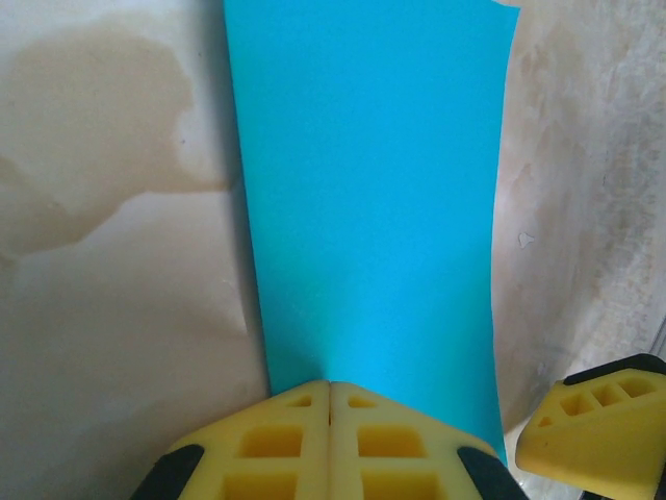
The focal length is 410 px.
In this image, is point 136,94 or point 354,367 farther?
point 354,367

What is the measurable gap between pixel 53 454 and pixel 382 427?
51mm

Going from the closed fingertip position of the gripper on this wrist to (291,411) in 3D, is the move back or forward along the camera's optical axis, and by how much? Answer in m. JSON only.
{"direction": "back", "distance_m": 0.018}

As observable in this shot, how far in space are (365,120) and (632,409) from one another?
0.15 meters

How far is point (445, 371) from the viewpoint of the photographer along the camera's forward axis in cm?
13.4

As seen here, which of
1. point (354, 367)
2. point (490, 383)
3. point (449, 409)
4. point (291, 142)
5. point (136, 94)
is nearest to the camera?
point (136, 94)

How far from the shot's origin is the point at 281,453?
0.242 ft

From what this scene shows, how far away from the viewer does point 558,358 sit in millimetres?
217

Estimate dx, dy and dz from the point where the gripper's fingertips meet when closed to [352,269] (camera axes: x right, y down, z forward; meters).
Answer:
(0.005, -0.030, 0.005)

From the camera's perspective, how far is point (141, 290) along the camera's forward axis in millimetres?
65

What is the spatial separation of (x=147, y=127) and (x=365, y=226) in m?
0.05

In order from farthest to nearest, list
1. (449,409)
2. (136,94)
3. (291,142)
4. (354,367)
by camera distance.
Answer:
(449,409)
(354,367)
(291,142)
(136,94)

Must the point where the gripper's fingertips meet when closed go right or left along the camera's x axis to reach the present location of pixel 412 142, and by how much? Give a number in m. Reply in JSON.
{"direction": "right", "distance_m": 0.022}

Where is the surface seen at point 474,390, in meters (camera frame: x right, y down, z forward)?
(0.054, 0.050, 0.150)

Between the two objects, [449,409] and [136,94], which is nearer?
[136,94]

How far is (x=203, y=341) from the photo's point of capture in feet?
0.24

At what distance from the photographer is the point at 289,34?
0.255 ft

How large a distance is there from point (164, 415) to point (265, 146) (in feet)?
0.17

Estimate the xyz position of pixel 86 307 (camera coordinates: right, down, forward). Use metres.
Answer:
(-0.035, 0.008, 0.060)

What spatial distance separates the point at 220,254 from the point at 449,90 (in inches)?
3.32

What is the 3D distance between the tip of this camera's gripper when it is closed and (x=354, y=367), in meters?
0.01

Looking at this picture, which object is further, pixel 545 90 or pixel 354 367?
pixel 545 90

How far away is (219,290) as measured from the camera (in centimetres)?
7.5

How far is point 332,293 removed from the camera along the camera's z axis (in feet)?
0.31

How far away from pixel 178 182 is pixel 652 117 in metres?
0.38

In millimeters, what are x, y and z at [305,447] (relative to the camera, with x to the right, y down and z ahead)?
(-3, 31, 64)

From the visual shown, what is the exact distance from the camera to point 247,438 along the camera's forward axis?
7.0 cm
